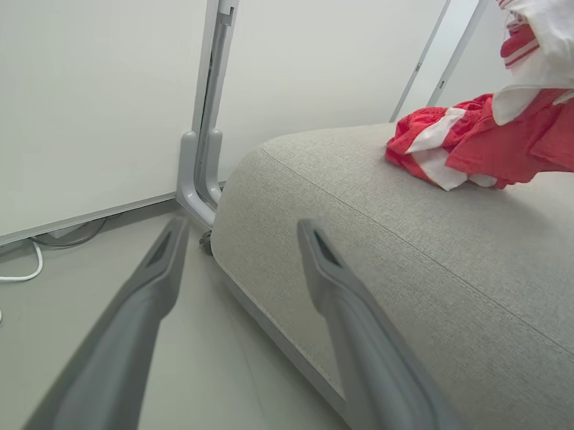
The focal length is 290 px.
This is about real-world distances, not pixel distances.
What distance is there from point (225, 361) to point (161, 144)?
1.524 feet

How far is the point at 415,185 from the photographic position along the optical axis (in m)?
0.389

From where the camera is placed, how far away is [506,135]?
1.164ft

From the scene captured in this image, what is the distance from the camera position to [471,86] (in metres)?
1.214

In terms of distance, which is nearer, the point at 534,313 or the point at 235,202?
the point at 534,313

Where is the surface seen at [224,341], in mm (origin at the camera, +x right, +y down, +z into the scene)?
(-114, 233, 534)

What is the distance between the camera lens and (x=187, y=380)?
18.09 inches

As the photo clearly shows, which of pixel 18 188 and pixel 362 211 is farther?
pixel 18 188

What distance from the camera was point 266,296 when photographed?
447 millimetres

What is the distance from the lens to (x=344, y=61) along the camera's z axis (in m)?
0.942

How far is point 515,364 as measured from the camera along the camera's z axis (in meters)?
0.266

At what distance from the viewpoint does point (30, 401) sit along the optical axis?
1.191 ft

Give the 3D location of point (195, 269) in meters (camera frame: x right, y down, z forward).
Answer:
(-0.207, 0.124, 0.648)

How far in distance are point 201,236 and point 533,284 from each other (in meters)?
0.631

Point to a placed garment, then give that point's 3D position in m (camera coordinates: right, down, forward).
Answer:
[426, 143], at (0.171, -0.089, 0.378)

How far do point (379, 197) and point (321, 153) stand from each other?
112 mm

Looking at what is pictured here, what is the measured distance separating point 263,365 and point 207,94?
0.578 meters
